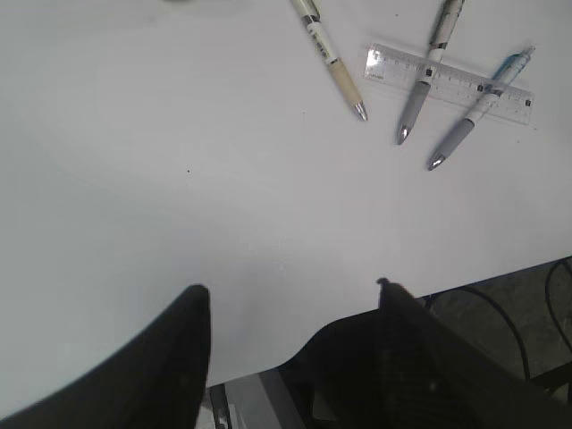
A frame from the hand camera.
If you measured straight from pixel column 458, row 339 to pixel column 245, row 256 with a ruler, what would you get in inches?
10.7in
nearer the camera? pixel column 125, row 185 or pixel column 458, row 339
pixel column 458, row 339
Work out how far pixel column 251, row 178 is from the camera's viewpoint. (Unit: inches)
13.8in
